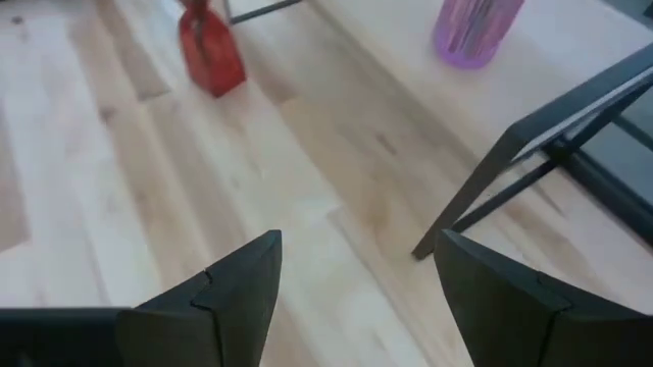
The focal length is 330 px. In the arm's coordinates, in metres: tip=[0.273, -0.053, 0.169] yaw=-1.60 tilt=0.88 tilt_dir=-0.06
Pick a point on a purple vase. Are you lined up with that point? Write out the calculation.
Purple vase: at (474, 20)
Going straight down, the gripper lands at: (331, 322)
Offset right in the image ≈ 0.076 m
Offset up in the image ≈ 0.143 m
Image right, in the arm's axes = (cos(yaw), sin(yaw)) = (cos(-1.60), sin(-1.60)) = (-0.029, -1.000)
Image up, in the arm's axes = (-sin(yaw), cos(yaw)) = (1.000, -0.029)
Move = offset right × image right + offset up × image up = 0.076 × (-0.029, -1.000) + 0.143 × (1.000, -0.029) = (0.141, -0.080) m
Target = tip + move = (0.273, -0.053) + (0.141, -0.080) = (0.414, -0.133) m
Distance to move = √(0.141² + (-0.080)²) = 0.162 m
Lined up (within 0.02 m)? 0.162 ≥ 0.02, so no
